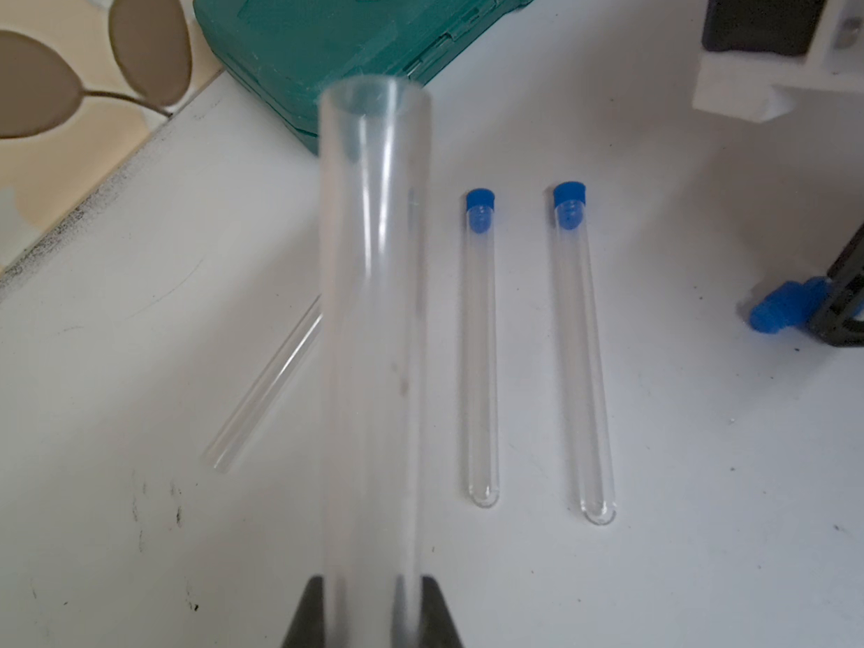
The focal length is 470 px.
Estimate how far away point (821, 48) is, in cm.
14.7
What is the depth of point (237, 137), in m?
0.364
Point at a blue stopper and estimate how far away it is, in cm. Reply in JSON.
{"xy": [791, 304], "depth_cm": 20.3}
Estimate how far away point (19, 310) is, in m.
0.362
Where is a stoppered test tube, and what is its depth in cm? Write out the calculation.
Location: (581, 365)
Edge pixels: (562, 183), (595, 523)
Apparent size = sqrt((595 - 562)**2 + (523 - 183)**2) = 342 px
True size ~ 16.2 cm
Distance = focal length * true size / apparent size = 470 * 16.2 / 342 = 22.3 cm
